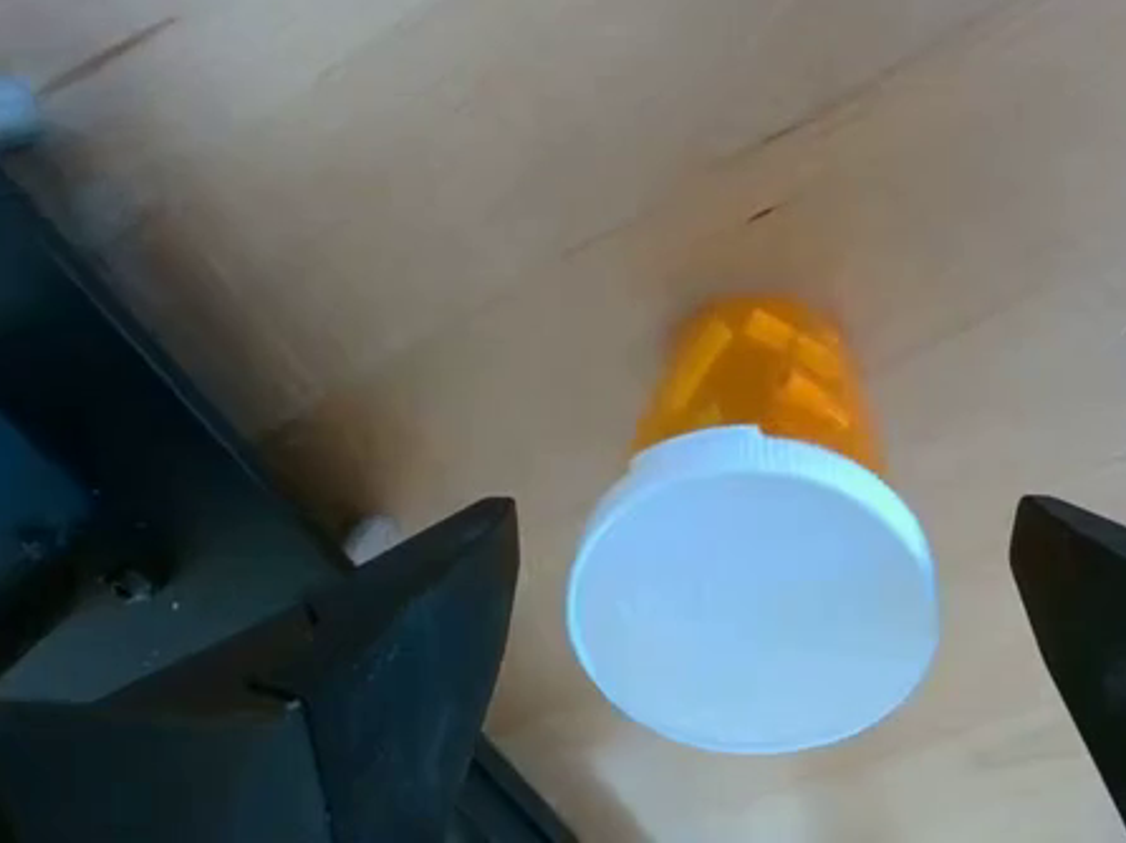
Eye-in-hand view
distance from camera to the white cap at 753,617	9.2 cm.
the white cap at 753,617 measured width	4.1 cm.
